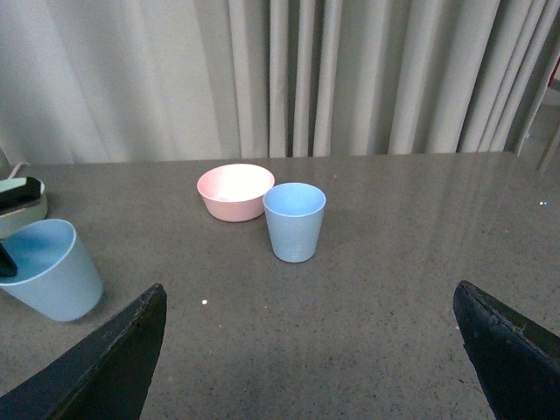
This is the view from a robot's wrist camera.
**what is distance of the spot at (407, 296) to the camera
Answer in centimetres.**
about 40.1 centimetres

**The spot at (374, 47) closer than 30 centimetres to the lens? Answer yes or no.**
no

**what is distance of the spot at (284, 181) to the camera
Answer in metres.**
about 0.634 metres

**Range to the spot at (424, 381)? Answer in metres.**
about 0.314 metres

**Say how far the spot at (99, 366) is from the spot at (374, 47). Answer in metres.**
about 0.656 metres

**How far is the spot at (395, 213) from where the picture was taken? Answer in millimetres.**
about 543 millimetres

